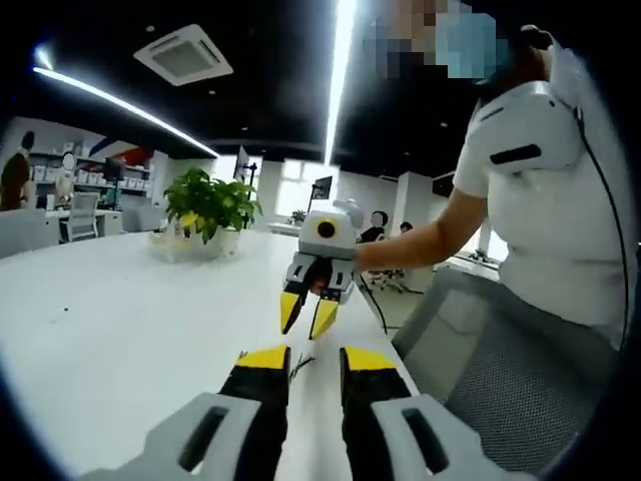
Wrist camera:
<question>Looking from the camera, how much further away is the spot at (312, 144) than the potted plant at (208, 206)?</question>
<answer>about 381.8 cm</answer>
<question>Distance of the spot at (206, 129) from the lens?</question>
<answer>about 383.8 cm</answer>
<question>Check whether the distance from the camera to the spot at (355, 396) is below 10 cm.</question>
<answer>yep</answer>
<question>Work out how far the spot at (411, 265) is from the camera's viewpoint.</question>
<answer>about 38.8 cm</answer>
